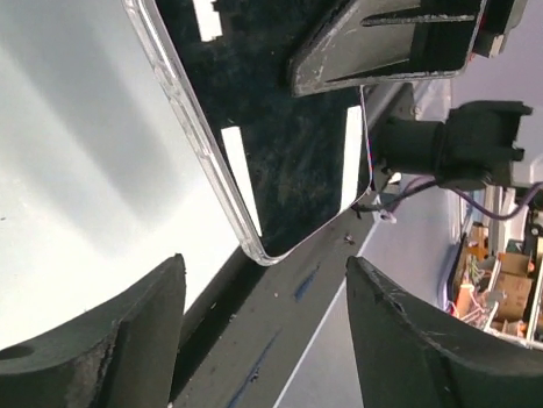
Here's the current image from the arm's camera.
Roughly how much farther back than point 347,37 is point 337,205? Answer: About 5.9 cm.
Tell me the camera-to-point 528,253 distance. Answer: About 455.7 cm.
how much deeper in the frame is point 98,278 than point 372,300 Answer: About 13.2 cm.
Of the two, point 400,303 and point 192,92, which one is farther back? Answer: Point 192,92.
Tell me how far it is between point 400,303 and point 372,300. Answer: About 0.9 cm.
